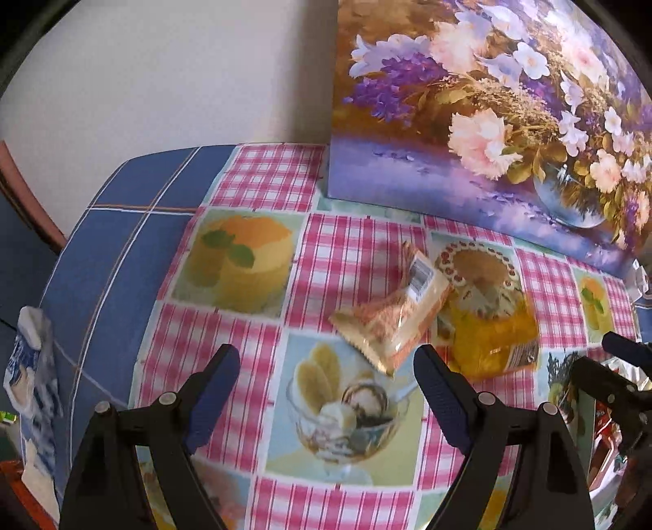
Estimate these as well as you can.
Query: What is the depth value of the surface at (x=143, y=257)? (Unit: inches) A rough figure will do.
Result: Approx. 9 inches
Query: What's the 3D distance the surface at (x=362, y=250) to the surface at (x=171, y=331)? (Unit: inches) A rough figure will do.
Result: Approx. 8 inches
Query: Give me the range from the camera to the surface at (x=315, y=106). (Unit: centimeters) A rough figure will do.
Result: Approx. 27 centimeters
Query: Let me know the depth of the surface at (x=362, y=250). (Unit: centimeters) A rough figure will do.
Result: Approx. 23 centimeters
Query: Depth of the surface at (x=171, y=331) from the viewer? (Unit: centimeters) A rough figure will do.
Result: Approx. 19 centimeters
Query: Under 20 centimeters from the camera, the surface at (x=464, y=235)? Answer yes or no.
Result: No
